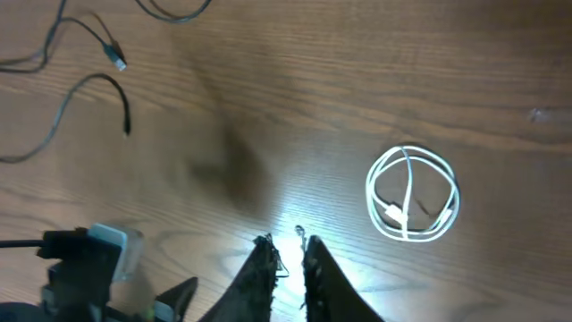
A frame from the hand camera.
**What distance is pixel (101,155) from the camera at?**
I'd estimate 0.491 metres.

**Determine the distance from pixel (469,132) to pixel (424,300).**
Straight line: 0.216 metres.

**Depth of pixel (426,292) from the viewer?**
It's about 0.366 metres away.

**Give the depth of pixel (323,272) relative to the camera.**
It's 0.071 metres away.

